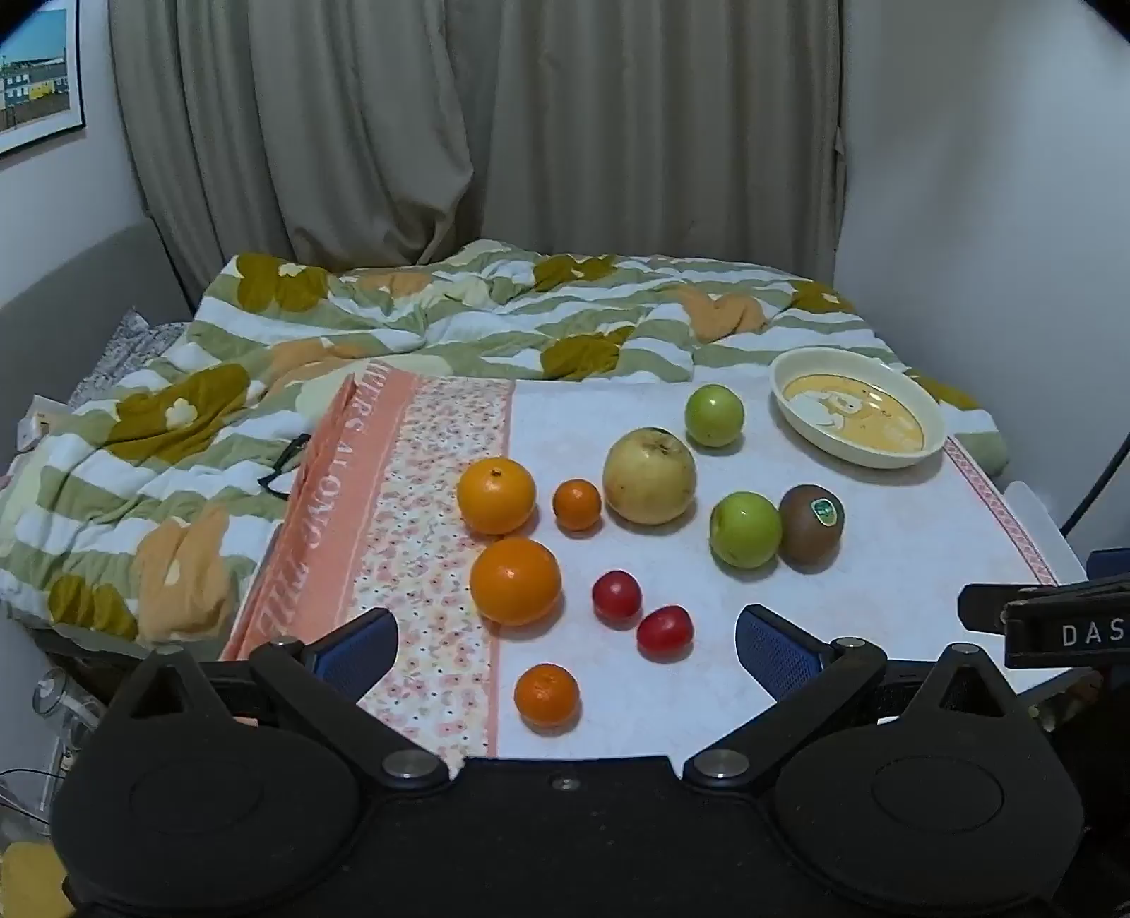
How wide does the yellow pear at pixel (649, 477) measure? around 69 millimetres
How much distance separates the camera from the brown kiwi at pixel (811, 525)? around 343 millimetres
